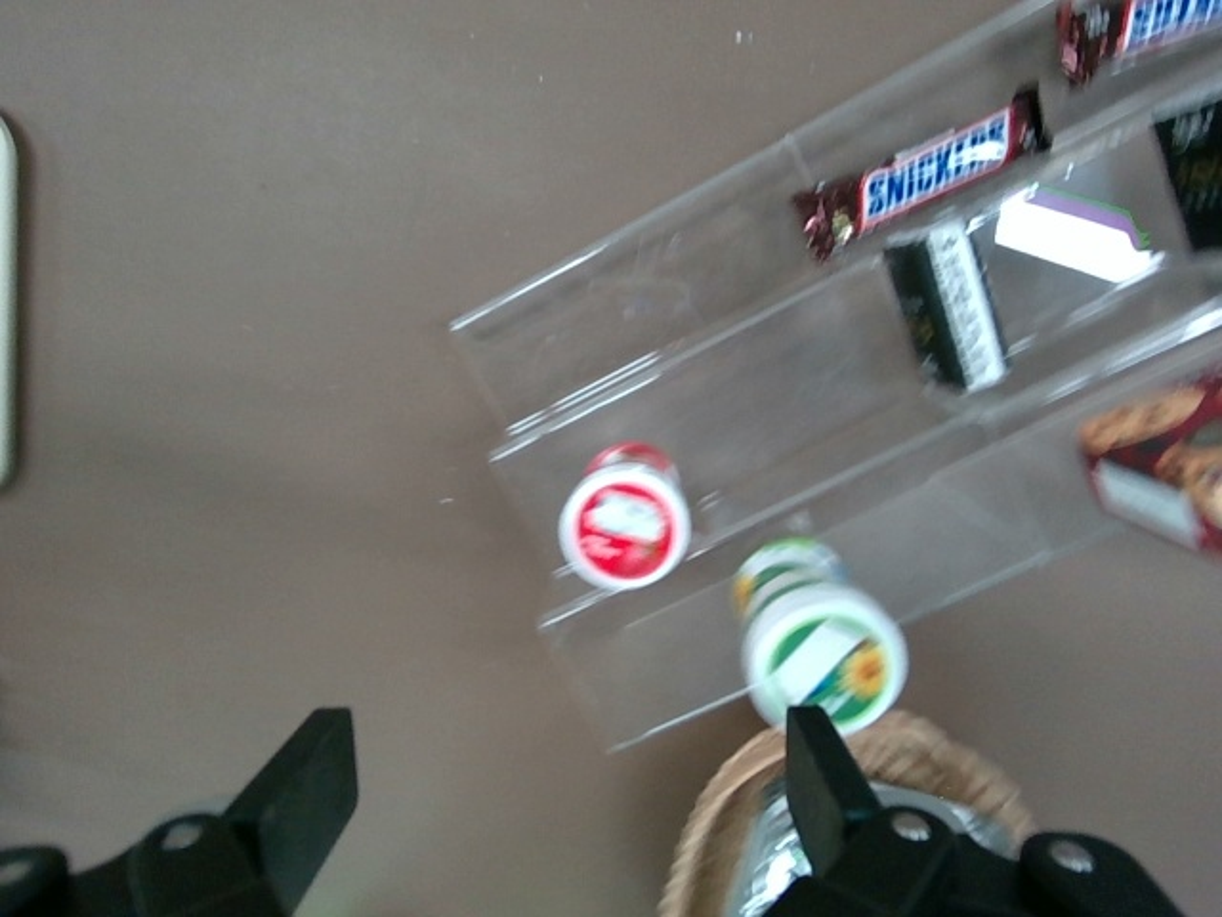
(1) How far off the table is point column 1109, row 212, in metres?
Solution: 0.048 m
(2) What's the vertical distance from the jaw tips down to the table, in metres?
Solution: 0.343 m
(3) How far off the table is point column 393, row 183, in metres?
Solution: 0.000 m
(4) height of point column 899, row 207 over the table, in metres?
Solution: 0.043 m
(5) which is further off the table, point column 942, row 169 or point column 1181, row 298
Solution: point column 1181, row 298
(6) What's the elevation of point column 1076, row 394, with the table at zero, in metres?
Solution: 0.147 m
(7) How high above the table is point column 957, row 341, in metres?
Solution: 0.140 m
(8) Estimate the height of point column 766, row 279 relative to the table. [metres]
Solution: 0.000 m
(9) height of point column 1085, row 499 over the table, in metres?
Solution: 0.146 m
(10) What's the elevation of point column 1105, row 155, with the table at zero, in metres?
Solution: 0.069 m
